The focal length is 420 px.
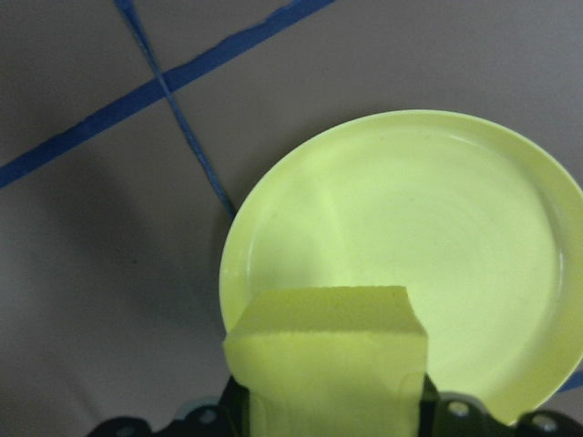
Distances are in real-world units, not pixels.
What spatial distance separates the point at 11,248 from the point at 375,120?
22.3 centimetres

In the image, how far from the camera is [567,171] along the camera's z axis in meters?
0.202

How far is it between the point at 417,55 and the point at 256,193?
0.101 metres

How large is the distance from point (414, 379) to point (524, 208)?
0.128 metres

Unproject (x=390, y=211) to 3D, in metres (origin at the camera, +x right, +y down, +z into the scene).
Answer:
(0.049, -0.003, 0.217)

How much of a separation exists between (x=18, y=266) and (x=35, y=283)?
0.57 inches

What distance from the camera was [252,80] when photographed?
20.7cm

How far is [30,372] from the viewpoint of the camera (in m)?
0.278

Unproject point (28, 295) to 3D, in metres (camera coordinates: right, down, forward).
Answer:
(-0.164, 0.048, 0.259)

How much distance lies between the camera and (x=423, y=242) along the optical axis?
22.0 centimetres

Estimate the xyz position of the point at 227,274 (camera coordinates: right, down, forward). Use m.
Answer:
(-0.037, 0.031, 0.228)

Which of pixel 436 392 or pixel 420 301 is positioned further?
pixel 420 301

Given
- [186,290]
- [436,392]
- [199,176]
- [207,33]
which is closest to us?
[436,392]

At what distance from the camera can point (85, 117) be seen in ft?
0.726

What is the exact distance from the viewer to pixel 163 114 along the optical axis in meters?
0.216

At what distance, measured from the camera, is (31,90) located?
22.1 cm

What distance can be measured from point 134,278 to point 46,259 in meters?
0.054

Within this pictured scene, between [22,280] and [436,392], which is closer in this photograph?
[436,392]

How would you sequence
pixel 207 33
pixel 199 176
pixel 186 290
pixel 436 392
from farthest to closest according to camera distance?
pixel 186 290 → pixel 199 176 → pixel 207 33 → pixel 436 392

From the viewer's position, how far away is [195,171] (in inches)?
8.79

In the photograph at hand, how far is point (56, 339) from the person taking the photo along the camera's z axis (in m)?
0.267

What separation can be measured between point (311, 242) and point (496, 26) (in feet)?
0.438

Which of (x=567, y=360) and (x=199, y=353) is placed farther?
(x=199, y=353)
